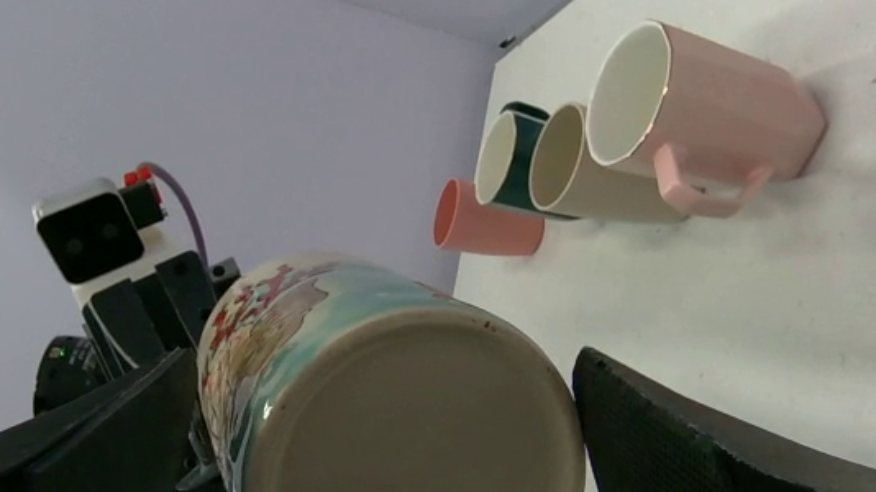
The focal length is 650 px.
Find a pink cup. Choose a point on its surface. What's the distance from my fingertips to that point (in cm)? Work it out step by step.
Where the fingertips would meet: at (381, 343), depth ≈ 14.9 cm
Pink cup: at (466, 227), depth ≈ 67.0 cm
Forward = object depth - fingertip depth = 67.0 - 14.9 = 52.1 cm
Right of the fingertips ≈ 8.4 cm
Down from the fingertips ≈ -5.8 cm
Total distance = √(forward² + right² + down²) = √(52.1² + 8.4² + (-5.8)²) = 53.1 cm
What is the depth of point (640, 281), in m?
0.51
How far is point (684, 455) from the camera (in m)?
0.09
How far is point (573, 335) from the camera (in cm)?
59.3
